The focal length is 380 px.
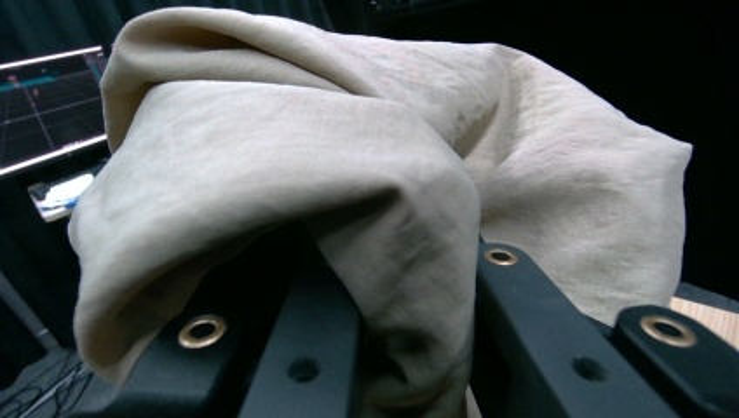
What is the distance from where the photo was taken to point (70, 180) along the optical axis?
4.766 feet

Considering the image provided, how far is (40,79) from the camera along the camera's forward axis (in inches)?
60.17

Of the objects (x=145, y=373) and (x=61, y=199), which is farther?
(x=61, y=199)

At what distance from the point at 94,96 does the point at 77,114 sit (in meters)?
0.105

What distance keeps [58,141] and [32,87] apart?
8.77 inches

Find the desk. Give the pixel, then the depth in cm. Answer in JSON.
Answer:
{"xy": [706, 314], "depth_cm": 49.4}

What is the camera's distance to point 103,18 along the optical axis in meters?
1.607

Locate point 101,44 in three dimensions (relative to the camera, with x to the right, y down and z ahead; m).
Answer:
(-1.164, -0.718, 1.630)

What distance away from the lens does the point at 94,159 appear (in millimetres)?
1702

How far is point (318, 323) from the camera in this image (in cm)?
6.2

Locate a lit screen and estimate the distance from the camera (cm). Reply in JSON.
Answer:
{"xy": [47, 108], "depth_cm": 156.2}

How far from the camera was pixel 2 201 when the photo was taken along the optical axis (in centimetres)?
147.8

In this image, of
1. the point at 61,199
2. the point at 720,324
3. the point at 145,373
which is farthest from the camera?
the point at 61,199

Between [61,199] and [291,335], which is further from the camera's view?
[61,199]

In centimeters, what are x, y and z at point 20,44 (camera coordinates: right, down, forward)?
(-136.2, -64.4, 146.8)

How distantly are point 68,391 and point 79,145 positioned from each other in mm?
1017

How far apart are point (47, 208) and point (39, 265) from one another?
470 millimetres

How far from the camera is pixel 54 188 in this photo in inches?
55.63

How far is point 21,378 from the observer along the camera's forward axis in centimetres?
158.8
